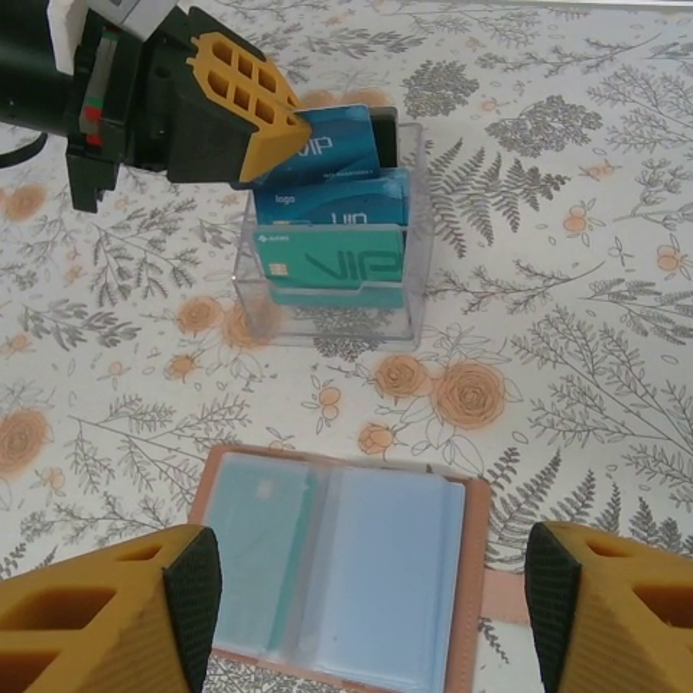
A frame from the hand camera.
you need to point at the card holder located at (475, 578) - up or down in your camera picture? Down
